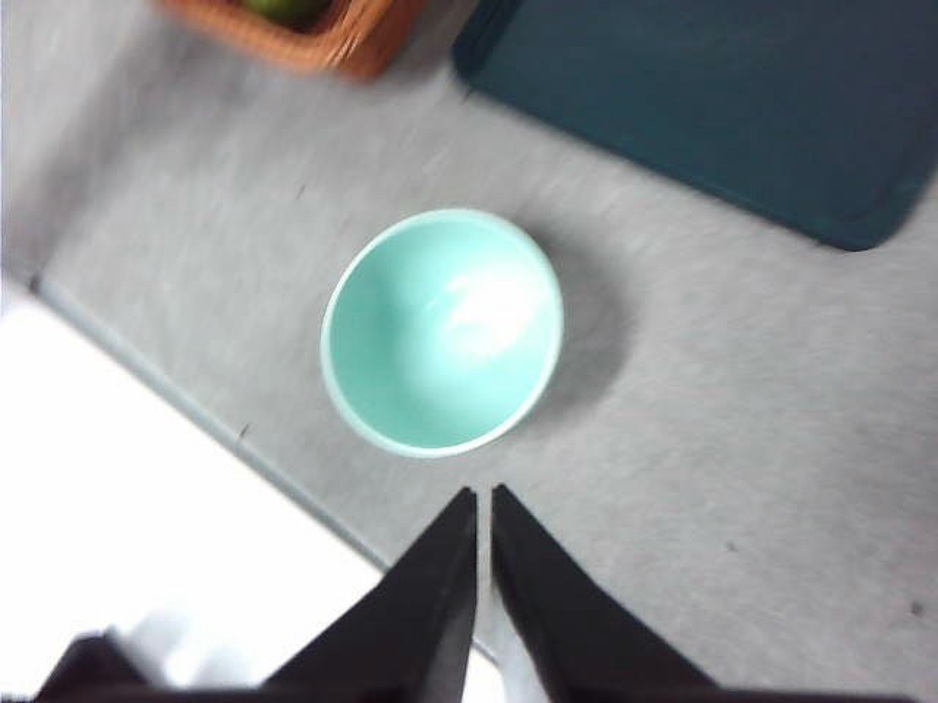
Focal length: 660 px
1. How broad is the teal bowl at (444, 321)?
Something like 4.7 in.
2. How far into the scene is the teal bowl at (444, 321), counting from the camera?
I'd say 14.7 in.
